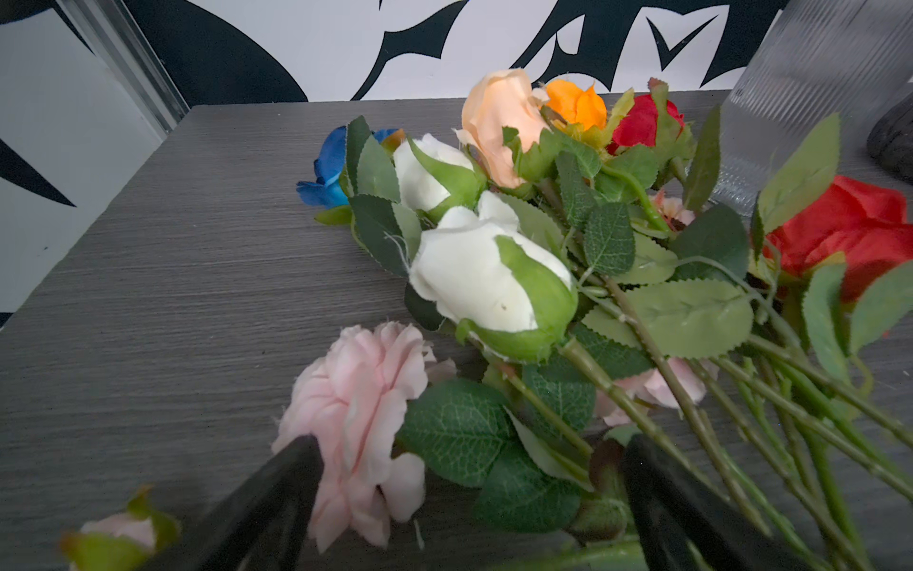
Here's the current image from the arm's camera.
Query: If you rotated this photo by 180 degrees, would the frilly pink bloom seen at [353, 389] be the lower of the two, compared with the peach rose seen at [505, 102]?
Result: no
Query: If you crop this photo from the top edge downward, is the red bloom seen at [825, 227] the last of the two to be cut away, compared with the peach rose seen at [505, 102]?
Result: yes
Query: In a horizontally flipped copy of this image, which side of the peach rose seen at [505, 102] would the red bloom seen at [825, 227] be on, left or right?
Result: left
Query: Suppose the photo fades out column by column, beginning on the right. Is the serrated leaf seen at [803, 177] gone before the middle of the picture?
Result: yes
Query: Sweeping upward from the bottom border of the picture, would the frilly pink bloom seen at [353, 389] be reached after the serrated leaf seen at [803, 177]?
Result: no
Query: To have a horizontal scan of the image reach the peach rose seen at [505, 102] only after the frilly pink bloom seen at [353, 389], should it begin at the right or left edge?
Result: left
